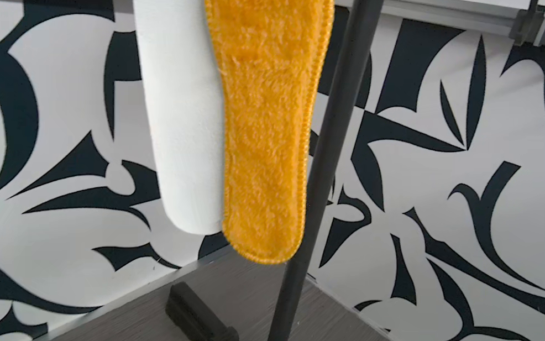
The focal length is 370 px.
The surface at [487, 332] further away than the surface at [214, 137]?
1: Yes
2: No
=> 1: Yes
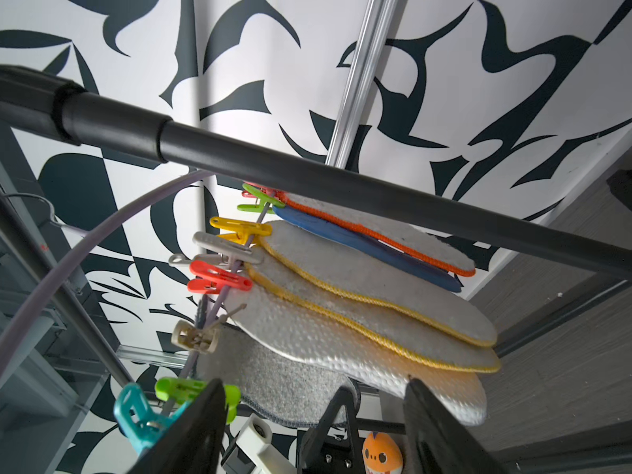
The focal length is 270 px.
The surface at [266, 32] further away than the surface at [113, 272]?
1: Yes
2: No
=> 2: No
